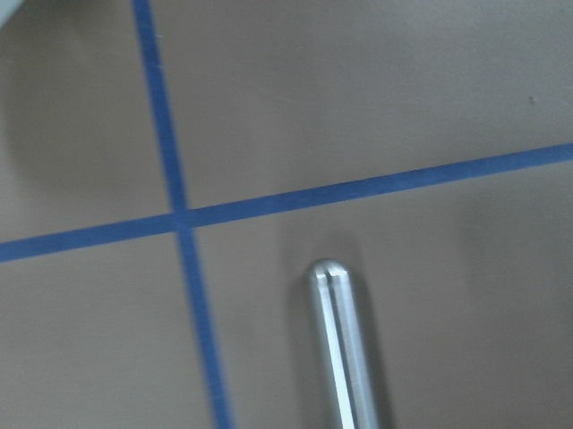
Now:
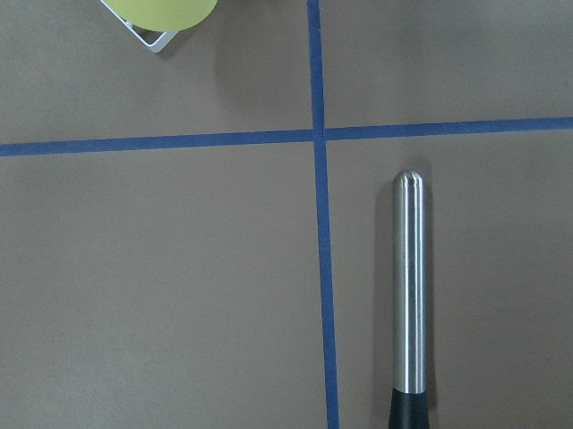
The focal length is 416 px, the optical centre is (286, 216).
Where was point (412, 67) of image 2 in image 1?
[308, 104]
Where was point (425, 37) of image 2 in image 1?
[321, 61]
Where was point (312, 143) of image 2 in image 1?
[173, 235]
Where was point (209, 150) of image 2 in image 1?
[8, 269]
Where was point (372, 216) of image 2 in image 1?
[279, 337]
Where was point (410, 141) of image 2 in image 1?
[321, 212]
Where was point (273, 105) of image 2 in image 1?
[104, 186]
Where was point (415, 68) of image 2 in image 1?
[313, 105]
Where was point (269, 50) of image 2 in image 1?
[90, 104]
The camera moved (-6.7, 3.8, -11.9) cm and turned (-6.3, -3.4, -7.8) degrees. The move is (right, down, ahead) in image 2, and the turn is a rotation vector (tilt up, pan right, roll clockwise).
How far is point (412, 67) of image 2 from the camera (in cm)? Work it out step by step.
Same point in image 1: (308, 104)
Lens distortion: small
With the camera's turn undone = (308, 104) rotated by (6.3, 3.4, 7.8) degrees = (353, 58)
Shift in x = 353 - 412 = -59 px
Pixels from centre = 353 - 286 = 67 px
Depth = (focal length · move right - pixels from centre · move ahead) / shift = (416 · (-6.7) - 67 · (-11.9)) / (-59) = (-2787.2 - (-797.3)) / (-59) = -1989.9 / (-59) = 33.7 cm
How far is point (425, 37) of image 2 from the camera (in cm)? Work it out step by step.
Same point in image 1: (321, 61)
Lens distortion: small
With the camera's turn undone = (321, 61) rotated by (6.3, 3.4, 7.8) degrees = (373, 13)
Shift in x = 373 - 425 = -52 px
Pixels from centre = 373 - 286 = 87 px
Depth = (focal length · move right - pixels from centre · move ahead) / shift = (416 · (-6.7) - 87 · (-11.9)) / (-52) = (-2787.2 - (-1035.3)) / (-52) = -1751.9 / (-52) = 33.7 cm
